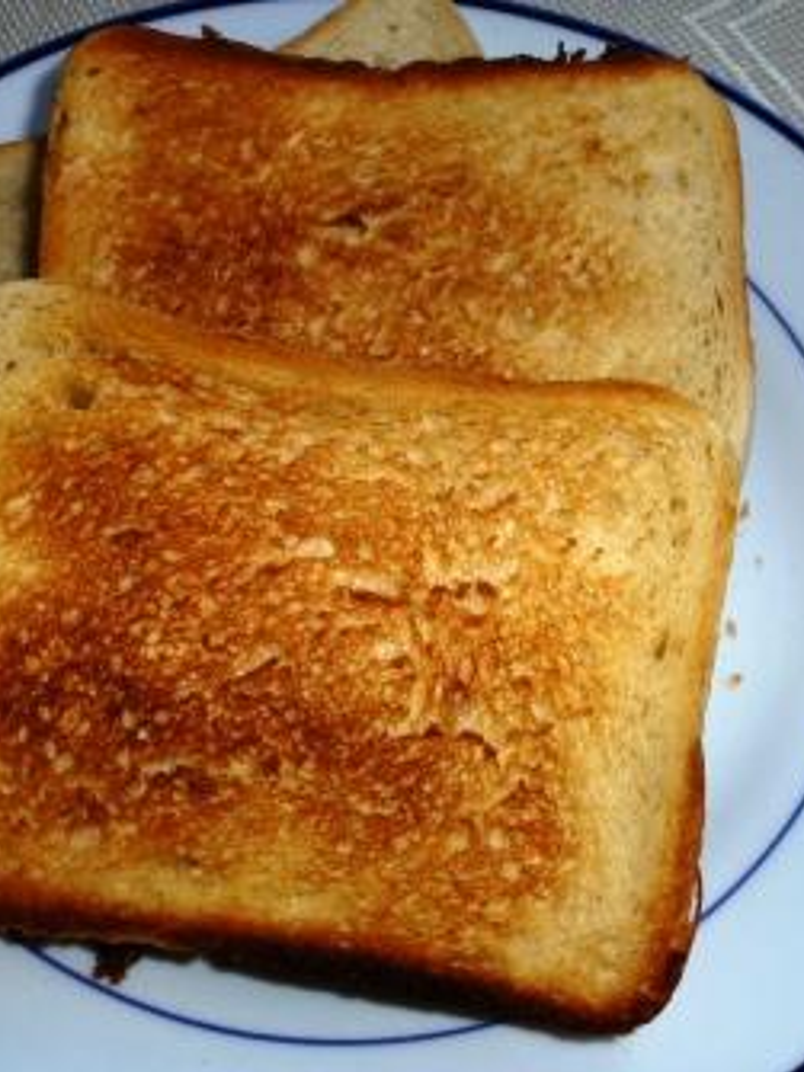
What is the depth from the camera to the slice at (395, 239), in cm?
24.2
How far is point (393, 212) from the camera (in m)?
0.23
